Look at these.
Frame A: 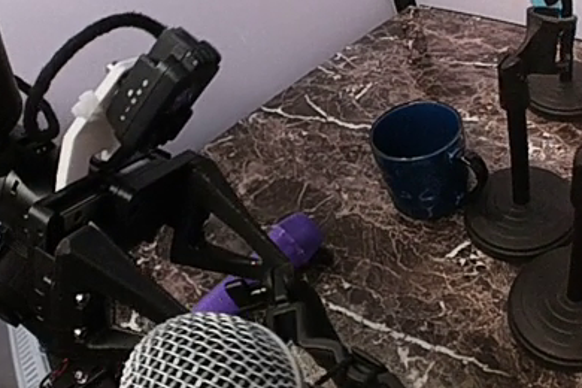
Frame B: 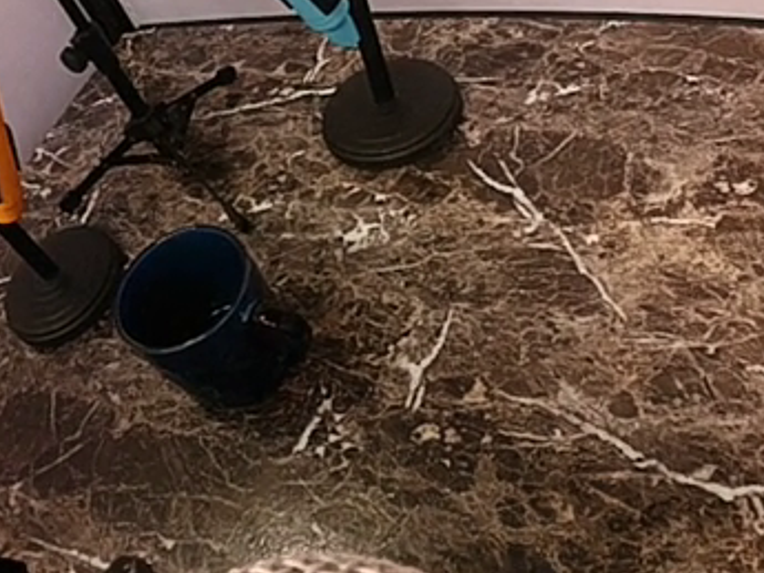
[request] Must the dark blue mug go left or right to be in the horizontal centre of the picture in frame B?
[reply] right
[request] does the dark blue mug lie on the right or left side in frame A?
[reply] right
